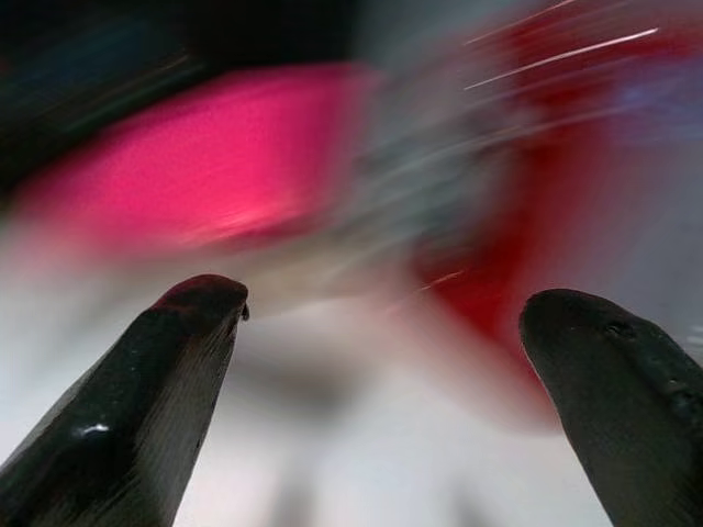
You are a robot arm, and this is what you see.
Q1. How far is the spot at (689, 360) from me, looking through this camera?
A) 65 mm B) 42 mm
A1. A

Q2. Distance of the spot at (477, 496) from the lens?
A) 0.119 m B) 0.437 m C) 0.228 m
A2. C

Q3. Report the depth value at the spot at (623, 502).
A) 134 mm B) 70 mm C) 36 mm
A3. B

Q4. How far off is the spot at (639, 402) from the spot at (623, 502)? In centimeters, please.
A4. 1.9 cm.

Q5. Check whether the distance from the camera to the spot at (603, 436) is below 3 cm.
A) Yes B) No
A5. B

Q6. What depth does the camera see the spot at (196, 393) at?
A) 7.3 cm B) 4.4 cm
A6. A

